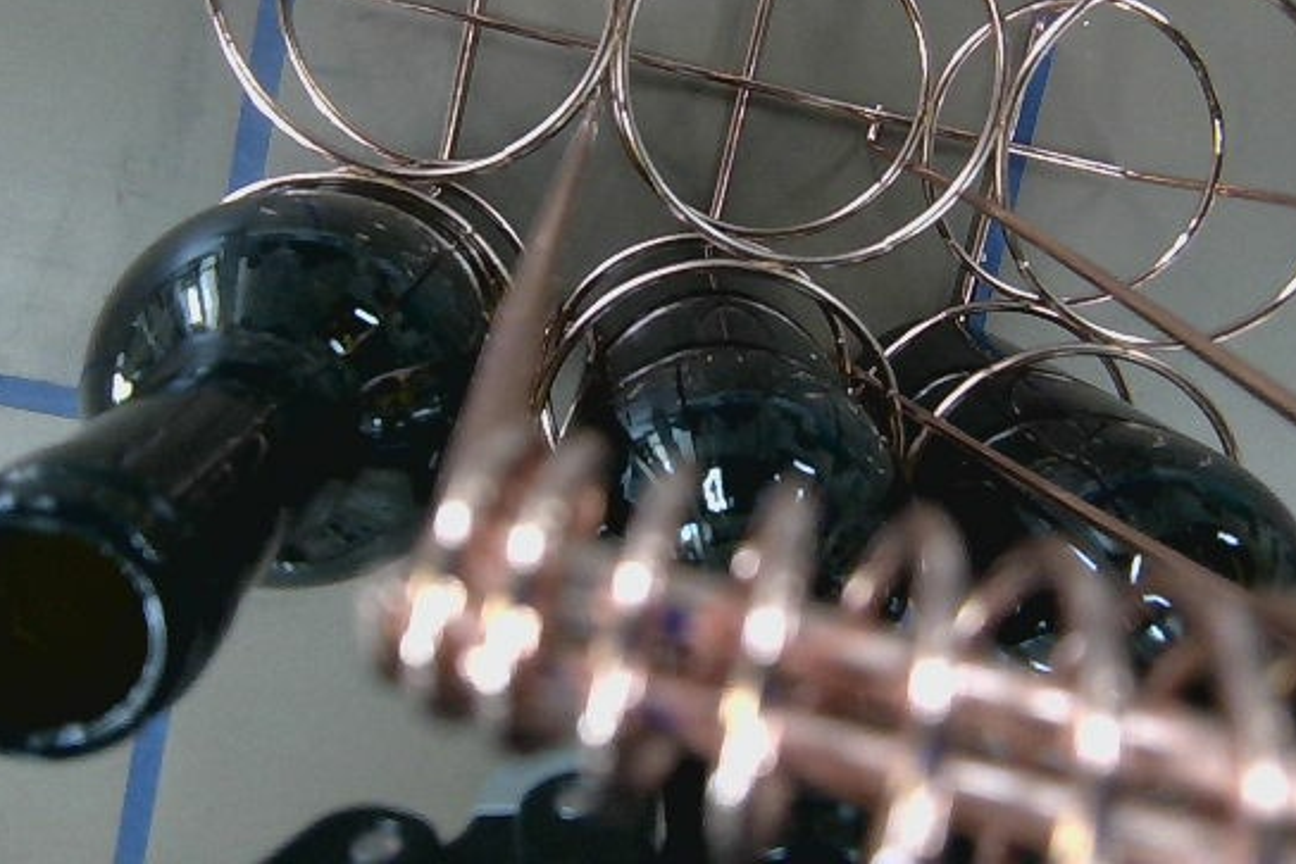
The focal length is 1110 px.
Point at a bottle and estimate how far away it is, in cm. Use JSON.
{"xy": [272, 282], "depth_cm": 18.3}
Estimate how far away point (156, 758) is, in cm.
36.8
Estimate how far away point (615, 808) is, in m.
0.112
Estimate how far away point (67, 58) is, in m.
0.334
